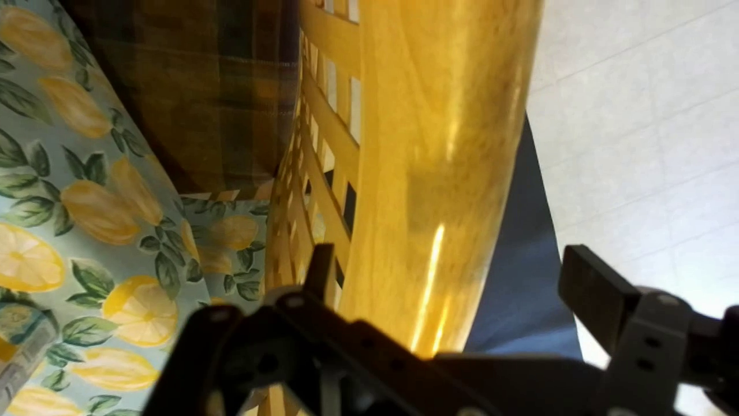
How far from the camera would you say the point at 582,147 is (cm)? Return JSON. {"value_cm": 120.8}
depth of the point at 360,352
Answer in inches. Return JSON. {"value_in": 3.5}
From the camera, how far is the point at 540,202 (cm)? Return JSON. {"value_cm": 127.5}
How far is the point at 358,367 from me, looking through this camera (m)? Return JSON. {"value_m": 0.084}
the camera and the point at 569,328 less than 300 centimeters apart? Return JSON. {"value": true}
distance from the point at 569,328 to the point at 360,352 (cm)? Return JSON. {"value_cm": 164.2}
